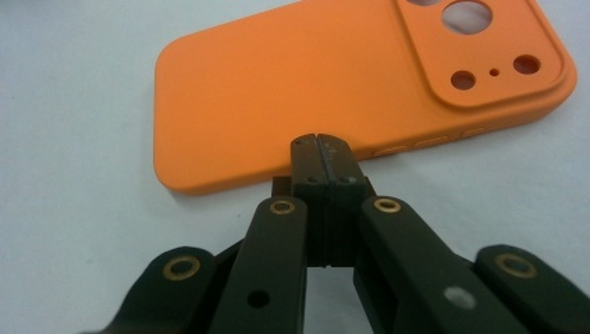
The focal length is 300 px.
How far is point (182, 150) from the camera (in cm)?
11.6
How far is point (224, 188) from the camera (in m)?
0.117
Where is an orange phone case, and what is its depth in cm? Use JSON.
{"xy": [291, 89], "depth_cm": 10.5}
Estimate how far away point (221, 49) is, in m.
0.121
